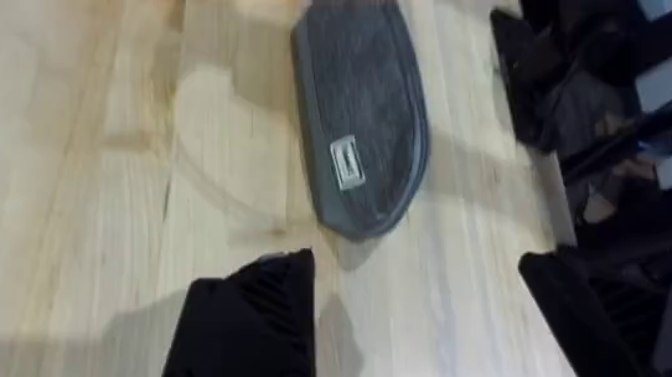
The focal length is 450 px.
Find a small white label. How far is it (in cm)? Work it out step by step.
Location: (351, 177)
Opposite edges: (341, 138), (353, 186)
Span in pixels = √((353 - 341)² + (186 - 138)²) = 49 px
Actual span ≈ 3.9 cm
Depth = focal length × actual span / span in pixels = 450 × 3.9 / 49 = 35.8 cm
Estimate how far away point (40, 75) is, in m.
0.304
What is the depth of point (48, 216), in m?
0.278
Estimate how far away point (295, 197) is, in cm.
36.3
